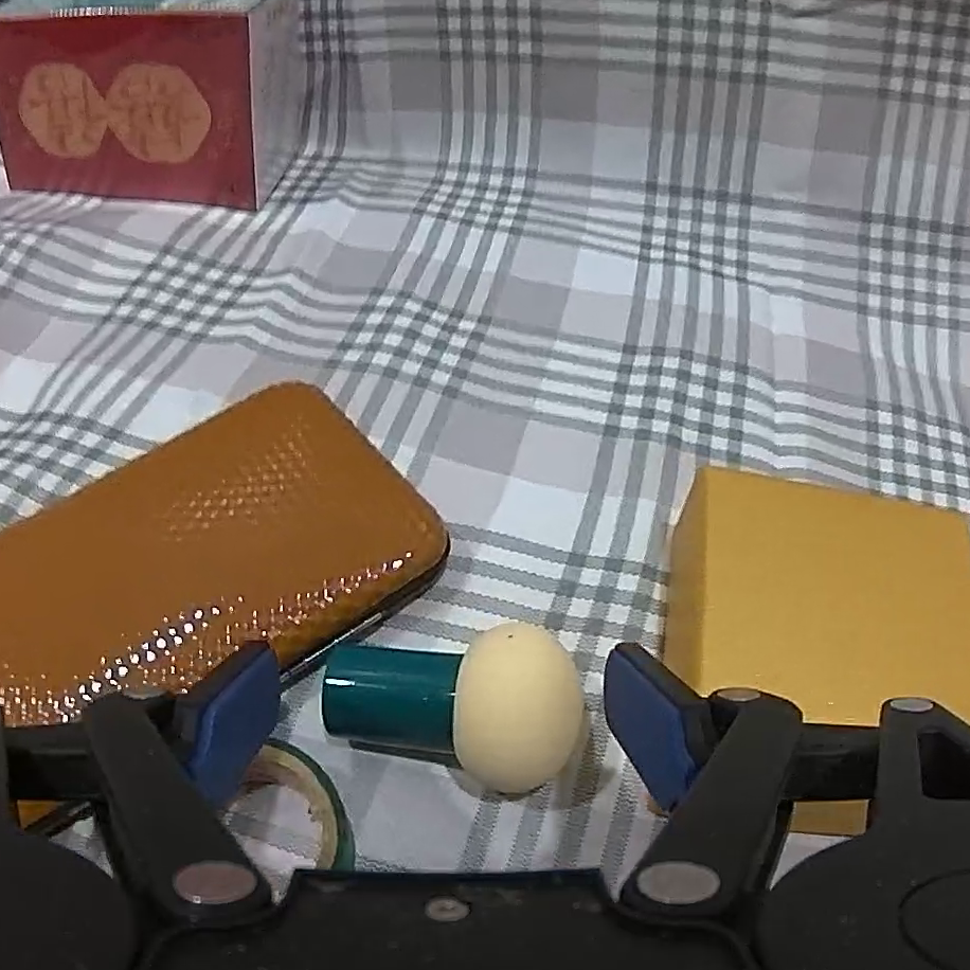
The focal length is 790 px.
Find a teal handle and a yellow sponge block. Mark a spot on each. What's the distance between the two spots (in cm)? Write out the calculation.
Teal handle: pixel (389, 698), depth ≈ 16.8 cm
Yellow sponge block: pixel (833, 603), depth ≈ 17.1 cm
Gap in the image plane ≈ 10.6 cm
Depth gap = 17.1 − 16.8 = 0.3 cm
Straight-line distance = √(gap in the image plane² + depth gap²) = √(10.6² + 0.3²) = 10.6 cm
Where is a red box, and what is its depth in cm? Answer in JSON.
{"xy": [124, 105], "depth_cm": 28.9}
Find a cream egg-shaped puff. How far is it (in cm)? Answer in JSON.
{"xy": [521, 719], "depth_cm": 16.1}
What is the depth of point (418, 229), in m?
0.315
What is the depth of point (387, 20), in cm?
31.1
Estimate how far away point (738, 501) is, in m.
0.190
